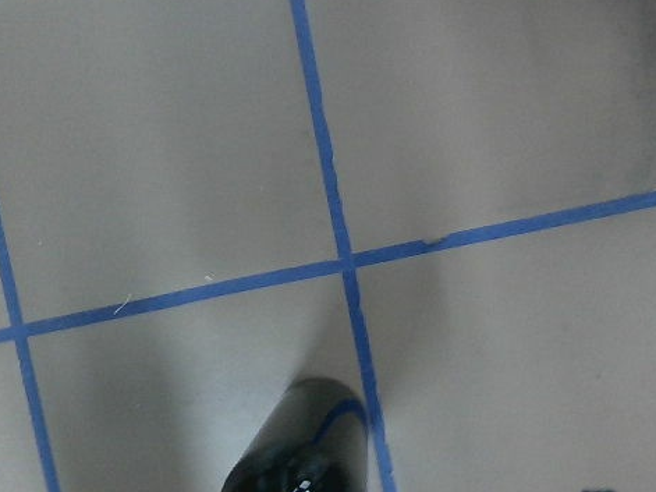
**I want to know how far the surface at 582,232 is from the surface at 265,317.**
The Euclidean distance from the surface at 582,232 to the surface at 265,317 measures 22.2 centimeters.

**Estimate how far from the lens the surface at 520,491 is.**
In camera coordinates, the surface at 520,491 has a depth of 43.6 centimeters.

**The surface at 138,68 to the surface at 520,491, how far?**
The actual distance between the surface at 138,68 and the surface at 520,491 is close to 39.1 centimeters.

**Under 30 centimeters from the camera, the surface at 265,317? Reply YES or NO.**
NO

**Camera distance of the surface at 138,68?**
Along the camera's viewing axis, the surface at 138,68 is 44.7 centimeters out.

